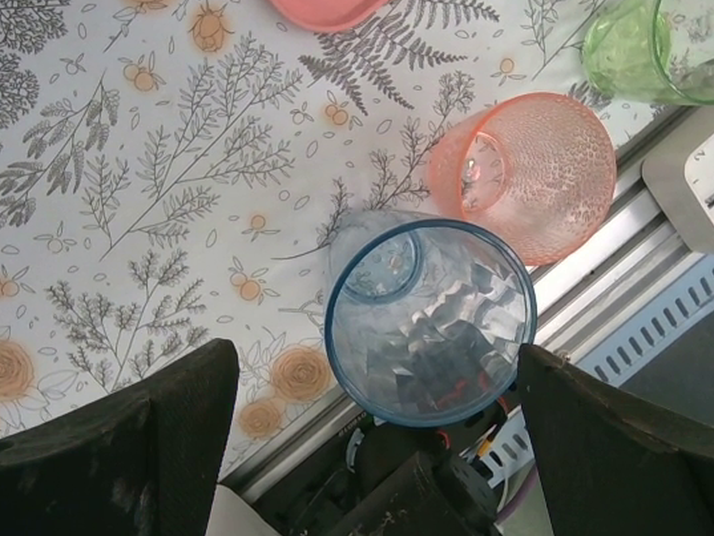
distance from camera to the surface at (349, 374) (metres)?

0.198 m

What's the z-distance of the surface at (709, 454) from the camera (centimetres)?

6.6 cm

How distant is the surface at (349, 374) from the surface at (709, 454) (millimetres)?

142 mm

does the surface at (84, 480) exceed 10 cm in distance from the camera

No

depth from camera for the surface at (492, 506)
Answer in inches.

9.6 in

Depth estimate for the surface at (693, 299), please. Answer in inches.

14.6 in

